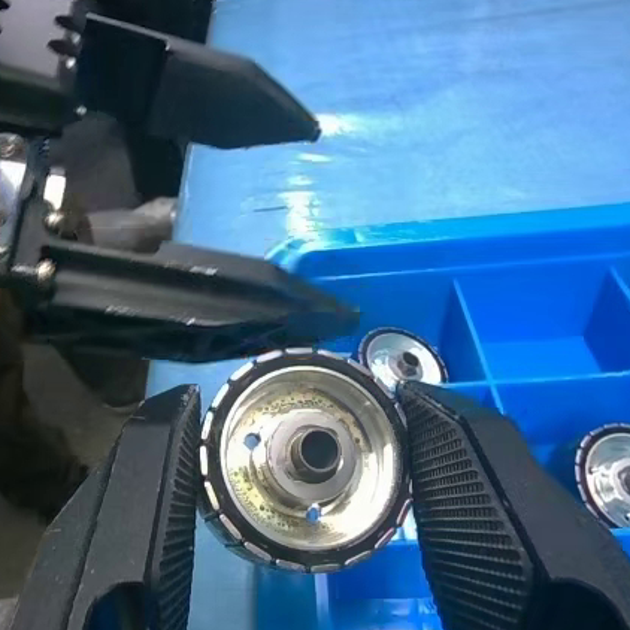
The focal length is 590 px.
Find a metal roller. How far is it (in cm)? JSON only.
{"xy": [305, 476], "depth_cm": 9.7}
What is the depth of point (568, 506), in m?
0.066
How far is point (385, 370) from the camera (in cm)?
20.6
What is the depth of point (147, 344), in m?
0.125
